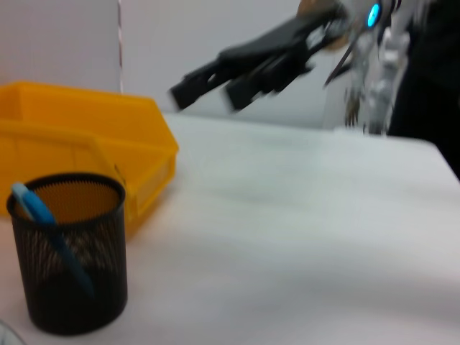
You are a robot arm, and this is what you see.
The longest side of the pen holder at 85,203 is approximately 12 centimetres.
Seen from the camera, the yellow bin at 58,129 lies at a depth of 41 centimetres.
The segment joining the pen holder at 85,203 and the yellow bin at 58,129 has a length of 9 centimetres.
